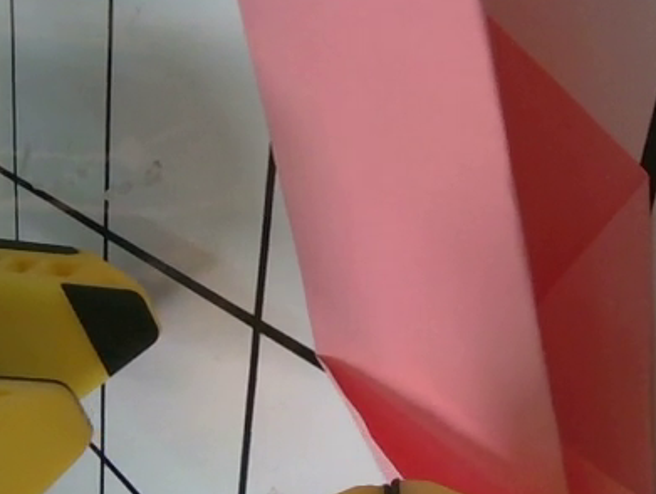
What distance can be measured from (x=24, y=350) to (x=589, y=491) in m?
0.150

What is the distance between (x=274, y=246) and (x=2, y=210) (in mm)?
229

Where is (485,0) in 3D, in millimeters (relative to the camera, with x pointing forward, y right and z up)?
(126, 30, 47)

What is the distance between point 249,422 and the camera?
0.201 m

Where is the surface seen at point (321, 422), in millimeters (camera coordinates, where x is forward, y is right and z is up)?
(175, -2, -47)

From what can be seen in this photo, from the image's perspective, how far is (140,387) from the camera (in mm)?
255

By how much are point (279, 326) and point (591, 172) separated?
101 mm

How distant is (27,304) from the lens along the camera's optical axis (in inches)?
7.14

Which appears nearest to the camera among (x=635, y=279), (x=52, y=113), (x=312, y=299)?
(x=635, y=279)

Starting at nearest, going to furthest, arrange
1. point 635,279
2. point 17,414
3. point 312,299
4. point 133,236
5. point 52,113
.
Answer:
point 635,279, point 17,414, point 312,299, point 133,236, point 52,113

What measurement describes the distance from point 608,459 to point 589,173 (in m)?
0.050

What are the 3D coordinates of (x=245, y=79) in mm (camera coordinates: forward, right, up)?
(186, -22, 45)

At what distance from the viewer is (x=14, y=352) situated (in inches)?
7.36

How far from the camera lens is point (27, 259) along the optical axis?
0.193 meters

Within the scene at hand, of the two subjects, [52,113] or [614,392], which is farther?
[52,113]

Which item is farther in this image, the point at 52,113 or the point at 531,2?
the point at 52,113

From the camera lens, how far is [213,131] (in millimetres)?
200

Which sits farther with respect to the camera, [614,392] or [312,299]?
[312,299]

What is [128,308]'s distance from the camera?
7.08 inches

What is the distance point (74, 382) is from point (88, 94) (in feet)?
0.400

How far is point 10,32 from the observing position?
318 millimetres

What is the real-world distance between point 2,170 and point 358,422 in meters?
0.267

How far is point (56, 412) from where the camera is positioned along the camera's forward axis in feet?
0.439
